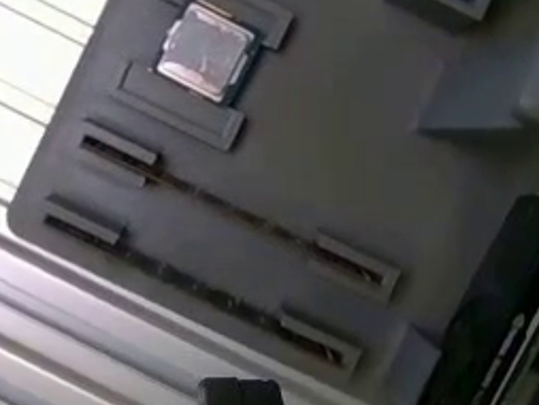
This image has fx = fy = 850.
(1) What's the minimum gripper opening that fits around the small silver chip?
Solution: 35 mm
